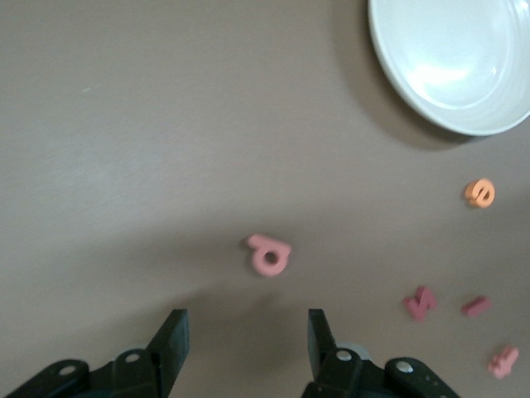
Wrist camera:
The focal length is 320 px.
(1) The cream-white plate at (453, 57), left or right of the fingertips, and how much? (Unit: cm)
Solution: It's 17.8 centimetres right.
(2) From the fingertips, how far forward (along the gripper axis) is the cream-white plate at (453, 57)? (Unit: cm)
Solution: Roughly 13.9 centimetres ahead of the tips.
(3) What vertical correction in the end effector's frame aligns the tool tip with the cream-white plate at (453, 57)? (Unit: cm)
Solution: It's 18.1 centimetres up in the gripper's frame.
